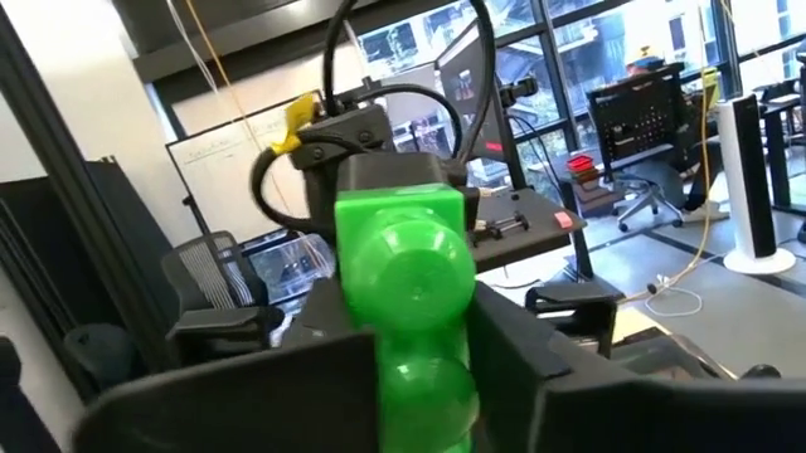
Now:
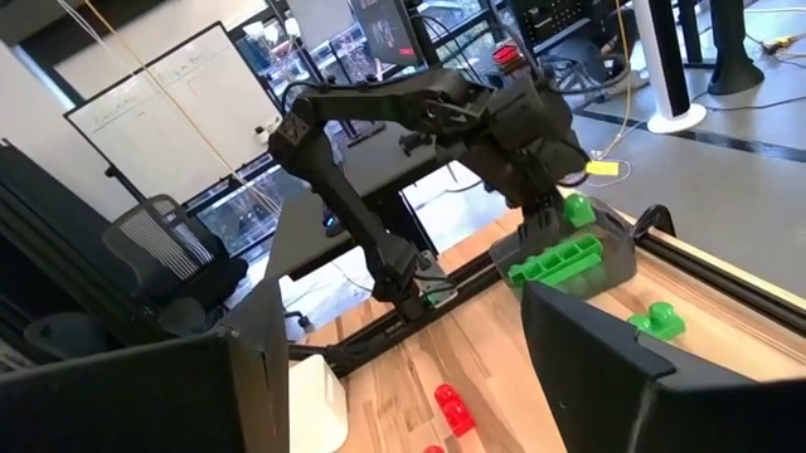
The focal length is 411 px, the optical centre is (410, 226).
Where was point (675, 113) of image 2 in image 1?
[758, 255]
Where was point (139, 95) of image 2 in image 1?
[232, 139]
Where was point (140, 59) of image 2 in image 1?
[242, 110]
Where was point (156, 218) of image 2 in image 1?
[213, 252]
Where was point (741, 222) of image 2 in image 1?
out of view
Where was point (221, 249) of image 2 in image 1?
[263, 294]
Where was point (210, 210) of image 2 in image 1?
[262, 253]
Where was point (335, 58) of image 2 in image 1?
[411, 137]
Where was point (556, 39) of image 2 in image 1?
[635, 159]
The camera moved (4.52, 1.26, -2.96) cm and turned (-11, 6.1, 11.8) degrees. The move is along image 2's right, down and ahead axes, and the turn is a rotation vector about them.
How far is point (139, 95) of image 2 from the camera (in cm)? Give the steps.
Same point in image 1: (232, 139)
Lens distortion: small
Without the rotation = (232, 139) rotated by (11, -6.1, -11.8) degrees = (141, 93)
Shift in x = 141 - 139 = 2 px, too small to triangulate
Depth ≈ 274.4 cm
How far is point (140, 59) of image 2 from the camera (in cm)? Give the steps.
Same point in image 1: (242, 110)
Lens distortion: small
Without the rotation = (242, 110) rotated by (11, -6.1, -11.8) degrees = (142, 58)
Shift in x = 142 - 140 = 2 px, too small to triangulate
Depth ≈ 293.9 cm
